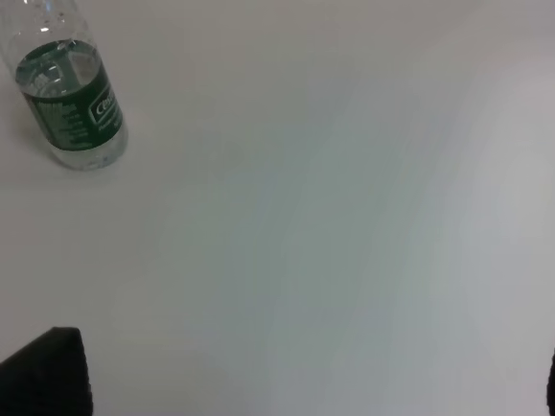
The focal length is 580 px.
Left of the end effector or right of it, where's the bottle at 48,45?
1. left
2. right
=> 1.
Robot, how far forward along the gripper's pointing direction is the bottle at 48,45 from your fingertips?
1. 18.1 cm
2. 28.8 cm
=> 2.
